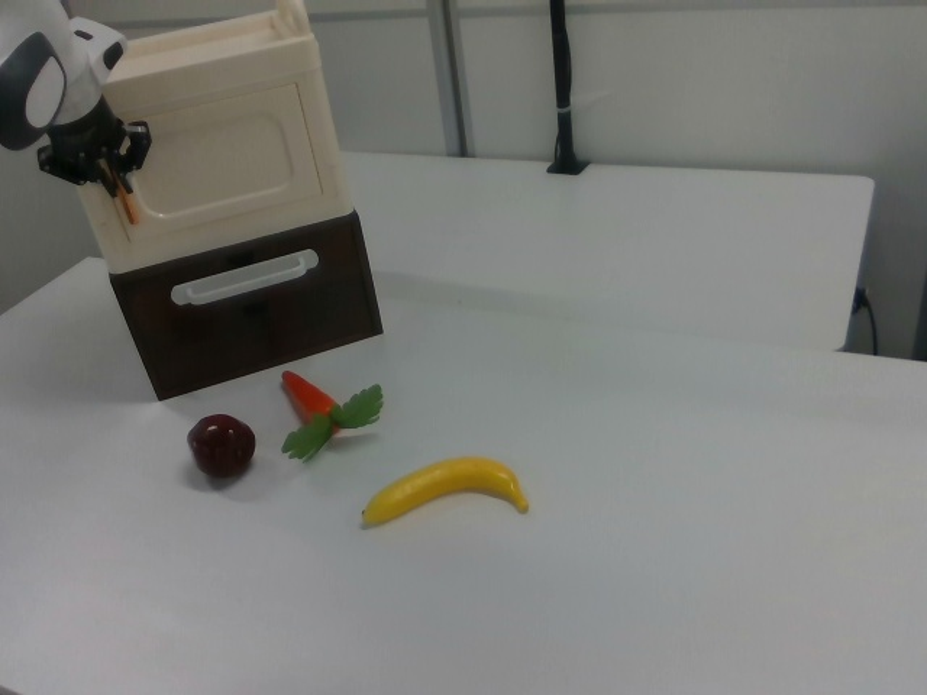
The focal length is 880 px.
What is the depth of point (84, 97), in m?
0.927
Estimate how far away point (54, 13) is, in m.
0.843
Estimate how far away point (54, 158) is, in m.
1.031
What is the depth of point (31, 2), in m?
0.810
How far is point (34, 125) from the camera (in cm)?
82.2
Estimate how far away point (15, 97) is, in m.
0.795
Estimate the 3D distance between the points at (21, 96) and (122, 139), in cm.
23.6
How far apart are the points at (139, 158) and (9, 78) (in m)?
0.278
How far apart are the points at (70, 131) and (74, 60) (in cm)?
9.1
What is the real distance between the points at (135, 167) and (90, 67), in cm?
17.0
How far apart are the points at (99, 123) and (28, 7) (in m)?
0.179
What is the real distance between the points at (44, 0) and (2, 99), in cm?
11.2
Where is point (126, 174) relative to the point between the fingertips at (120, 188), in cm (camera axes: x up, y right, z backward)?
1.3, 1.9, 3.0
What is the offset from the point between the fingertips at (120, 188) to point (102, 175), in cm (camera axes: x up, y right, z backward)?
0.8, -0.5, 4.6
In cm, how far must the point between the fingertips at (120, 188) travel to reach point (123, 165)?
5.7
